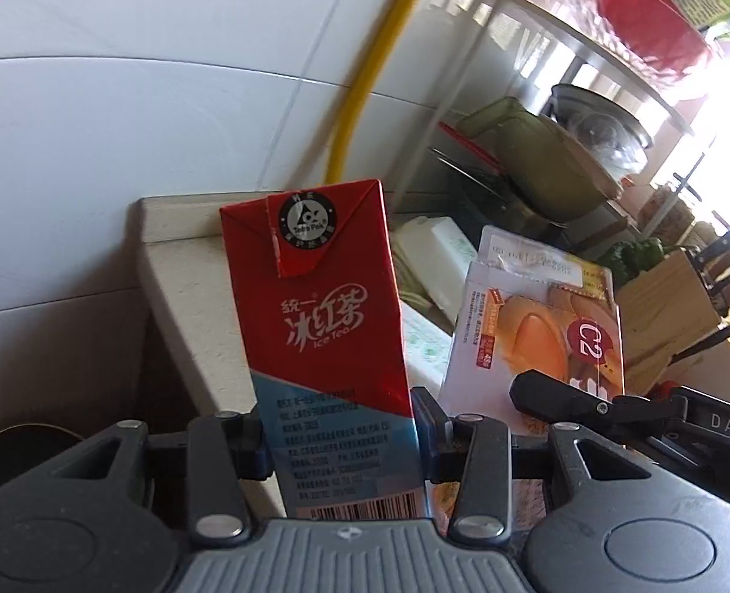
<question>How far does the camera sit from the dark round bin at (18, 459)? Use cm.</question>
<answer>The camera is 41.5 cm from the dark round bin at (18, 459).</answer>
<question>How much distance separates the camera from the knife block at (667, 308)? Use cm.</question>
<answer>Its depth is about 46.9 cm.</answer>
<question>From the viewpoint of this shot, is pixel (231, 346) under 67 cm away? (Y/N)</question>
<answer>Y</answer>
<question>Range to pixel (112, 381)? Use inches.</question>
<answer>Somewhere near 19.7 in.</answer>
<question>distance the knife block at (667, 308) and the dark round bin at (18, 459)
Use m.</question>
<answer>Looks like 0.847 m.</answer>
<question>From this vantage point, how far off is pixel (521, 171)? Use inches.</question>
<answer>Pixel (521, 171) sits about 20.1 in away.</answer>
